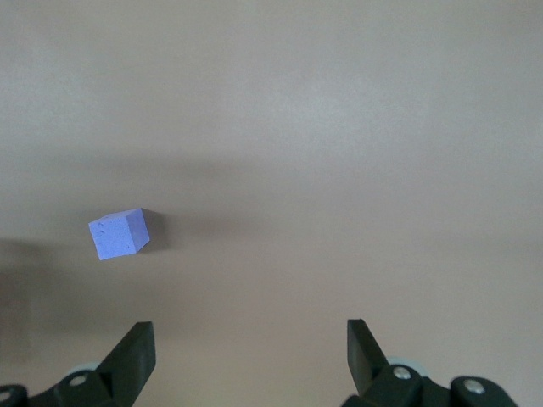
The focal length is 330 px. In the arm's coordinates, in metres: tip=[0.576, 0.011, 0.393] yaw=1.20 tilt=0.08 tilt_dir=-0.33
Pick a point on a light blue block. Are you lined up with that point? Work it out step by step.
Light blue block: at (120, 233)
Spot straight below the gripper: (263, 194)
Offset right in the image: about -0.217 m
Offset up in the image: about -0.047 m
Image right, in the arm's axes = (cos(yaw), sin(yaw)) = (cos(1.20), sin(1.20)) = (0.362, 0.932)
Image up, in the arm's axes = (-sin(yaw), cos(yaw)) = (-0.932, 0.362)
Move = offset right * image right + offset up * image up = -0.217 * (0.362, 0.932) + (-0.047) * (-0.932, 0.362) = (-0.035, -0.219) m
New position = tip + move = (0.576, 0.011) + (-0.035, -0.219) = (0.541, -0.208) m
Distance to move = sqrt((-0.035)^2 + (-0.219)^2) = 0.222 m
Lined up (within 0.02 m)? 0.222 >= 0.02, so no
